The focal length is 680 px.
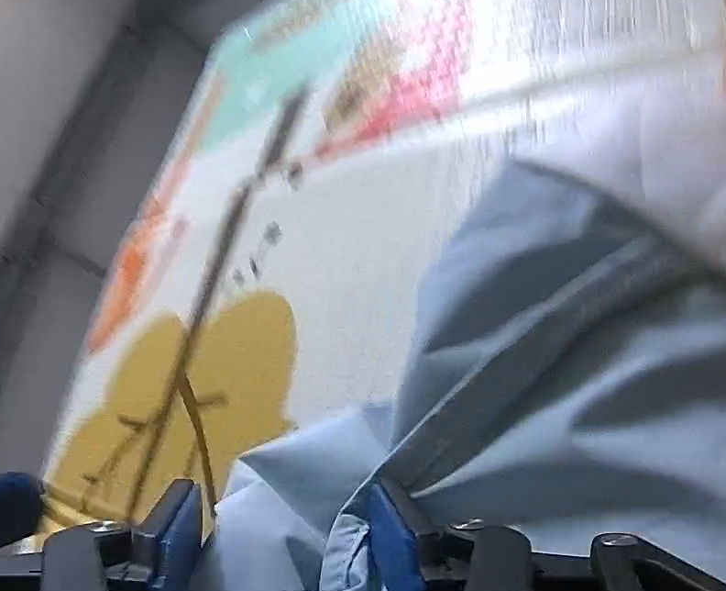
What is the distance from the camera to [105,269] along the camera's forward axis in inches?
60.88

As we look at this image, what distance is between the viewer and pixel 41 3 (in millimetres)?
1485

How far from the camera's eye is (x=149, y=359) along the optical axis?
0.514 m

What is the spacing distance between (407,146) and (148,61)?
59.63 inches

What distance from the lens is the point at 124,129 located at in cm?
162.2

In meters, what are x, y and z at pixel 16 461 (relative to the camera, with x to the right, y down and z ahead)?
(-0.743, 0.352, 1.305)

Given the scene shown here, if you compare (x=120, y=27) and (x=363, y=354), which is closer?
(x=363, y=354)

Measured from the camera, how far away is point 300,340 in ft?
1.274

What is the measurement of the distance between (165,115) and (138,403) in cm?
139.4

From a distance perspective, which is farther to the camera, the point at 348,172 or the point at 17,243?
the point at 17,243

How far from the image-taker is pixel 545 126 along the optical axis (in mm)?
342

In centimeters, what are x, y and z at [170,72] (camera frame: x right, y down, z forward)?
(-51.1, -61.6, 174.4)

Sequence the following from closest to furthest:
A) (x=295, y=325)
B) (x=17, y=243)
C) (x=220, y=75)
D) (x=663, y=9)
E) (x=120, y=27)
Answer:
1. (x=663, y=9)
2. (x=295, y=325)
3. (x=220, y=75)
4. (x=17, y=243)
5. (x=120, y=27)

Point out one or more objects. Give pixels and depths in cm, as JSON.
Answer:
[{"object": "mat", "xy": [569, 27], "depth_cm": 37.0}]

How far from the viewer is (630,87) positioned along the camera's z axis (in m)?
0.318

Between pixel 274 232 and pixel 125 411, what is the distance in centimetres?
18.8

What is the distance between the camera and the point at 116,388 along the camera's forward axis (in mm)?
538

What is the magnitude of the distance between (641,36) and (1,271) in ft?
4.559
